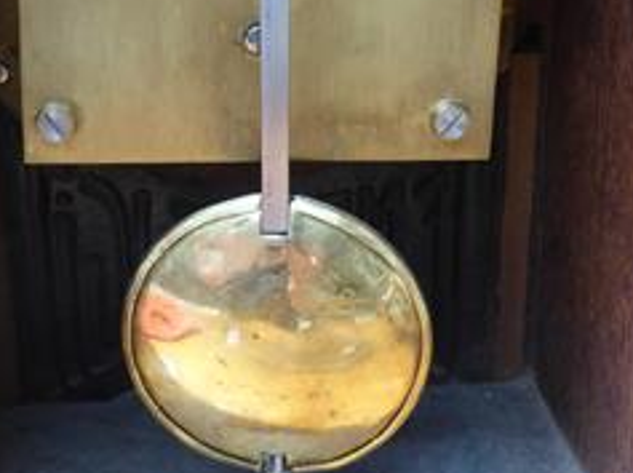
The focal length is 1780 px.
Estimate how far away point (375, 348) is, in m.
0.43
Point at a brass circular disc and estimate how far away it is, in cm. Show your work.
Position in the image: (276, 335)
Edges: (126, 311), (428, 362)
Span in the image = √((428 − 126)² + (362 − 311)²) = 306 px
Actual span ≈ 7.4 cm
Distance = focal length × actual span / span in the image = 1780 × 7.4 / 306 = 43.0 cm
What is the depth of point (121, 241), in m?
0.49
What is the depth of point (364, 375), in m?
0.43
